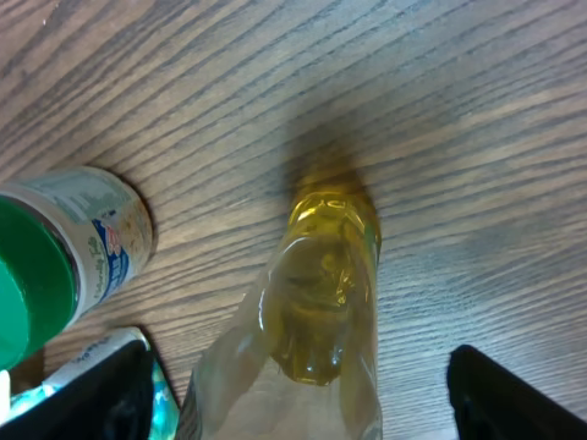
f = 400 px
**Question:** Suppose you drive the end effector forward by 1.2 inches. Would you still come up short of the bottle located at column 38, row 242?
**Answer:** Yes

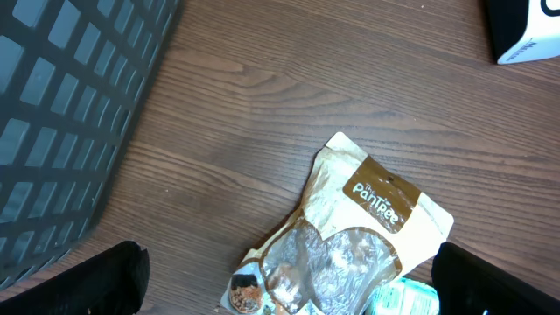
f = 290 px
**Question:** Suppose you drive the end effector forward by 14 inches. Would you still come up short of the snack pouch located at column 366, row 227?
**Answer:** No

